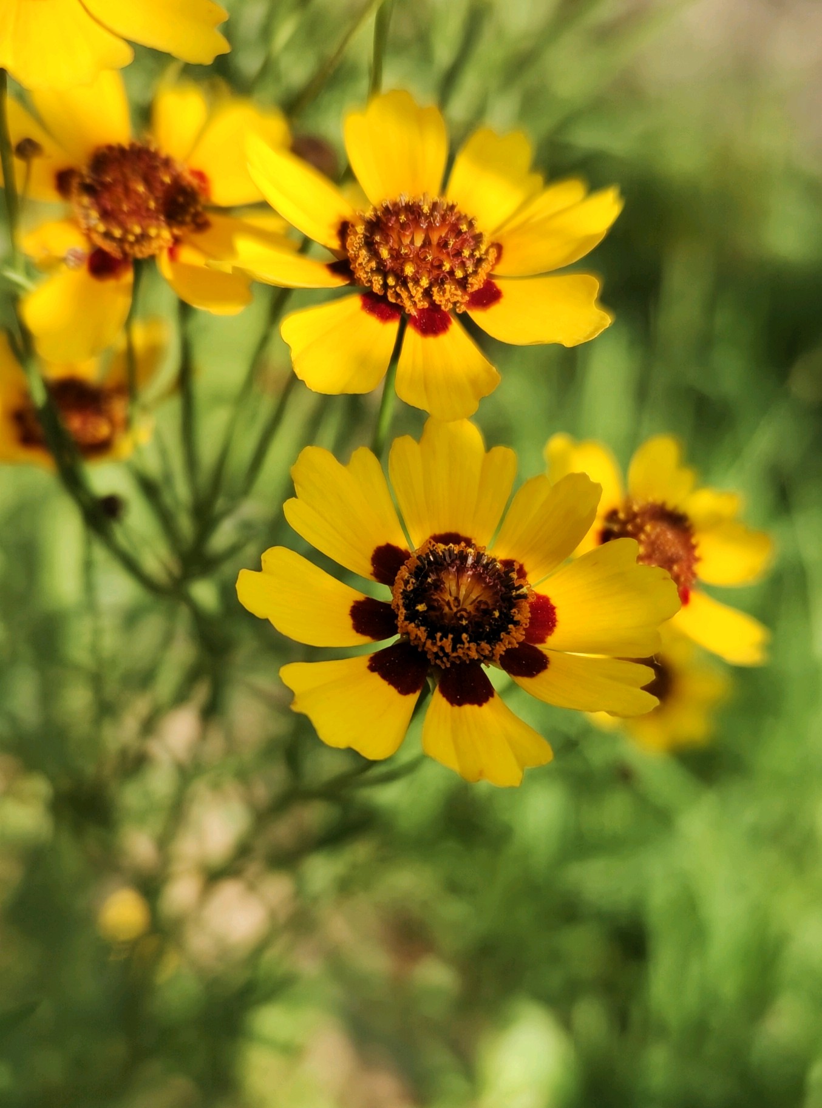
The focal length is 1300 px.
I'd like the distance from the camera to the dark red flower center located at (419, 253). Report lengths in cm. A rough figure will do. approximately 10 centimeters
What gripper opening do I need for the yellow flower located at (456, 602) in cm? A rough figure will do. approximately 3 centimeters
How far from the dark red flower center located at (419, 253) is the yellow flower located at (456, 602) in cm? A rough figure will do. approximately 3 centimeters
